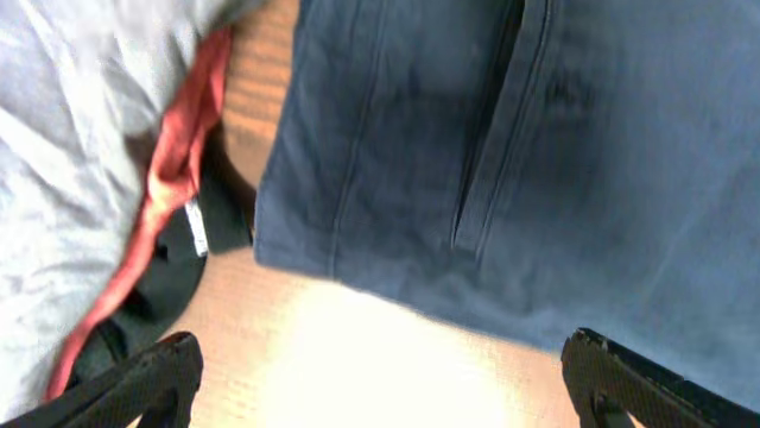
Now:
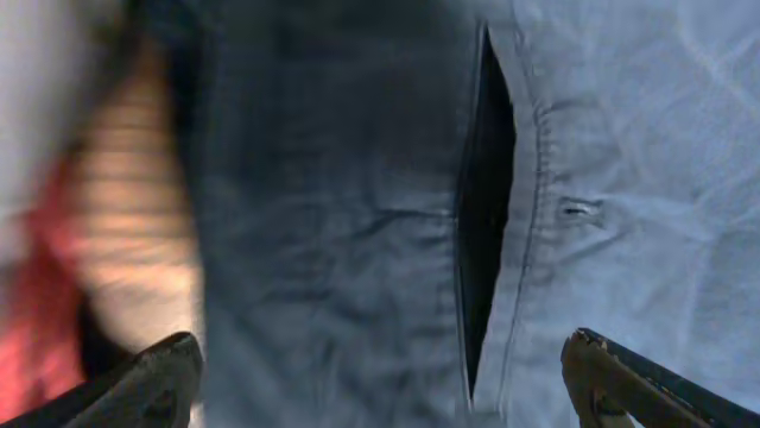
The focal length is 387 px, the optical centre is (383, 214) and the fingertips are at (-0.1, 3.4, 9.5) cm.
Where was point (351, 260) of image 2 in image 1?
[388, 115]
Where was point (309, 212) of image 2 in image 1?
[368, 77]
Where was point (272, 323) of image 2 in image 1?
[322, 149]
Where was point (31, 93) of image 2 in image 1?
out of view
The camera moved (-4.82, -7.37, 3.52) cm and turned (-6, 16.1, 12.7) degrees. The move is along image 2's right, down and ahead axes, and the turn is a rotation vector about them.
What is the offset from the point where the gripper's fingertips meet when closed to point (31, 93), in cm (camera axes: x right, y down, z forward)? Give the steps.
Same point in image 1: out of view, so can't triangulate
Estimated depth ≈ 9.8 cm
Right of the camera ≈ -9.1 cm
Down from the camera ≈ -3.1 cm
From the fingertips = (right, down, depth) - fingertips = (-9.1, -3.1, 9.8) - (-0.1, 3.4, 9.5) = (-9.0, -6.5, 0.3) cm
Between the fingers? no
